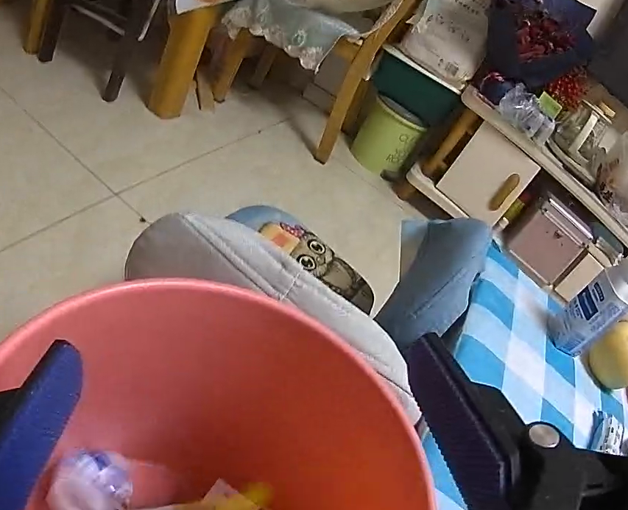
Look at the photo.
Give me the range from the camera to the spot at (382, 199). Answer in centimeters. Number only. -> 150.5
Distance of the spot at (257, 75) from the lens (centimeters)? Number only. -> 163.9
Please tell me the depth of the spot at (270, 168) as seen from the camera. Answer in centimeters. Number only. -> 132.3
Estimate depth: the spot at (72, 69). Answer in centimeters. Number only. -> 120.6
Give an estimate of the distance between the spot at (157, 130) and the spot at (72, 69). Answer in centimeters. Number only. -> 40.2
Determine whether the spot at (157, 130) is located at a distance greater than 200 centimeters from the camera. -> nope
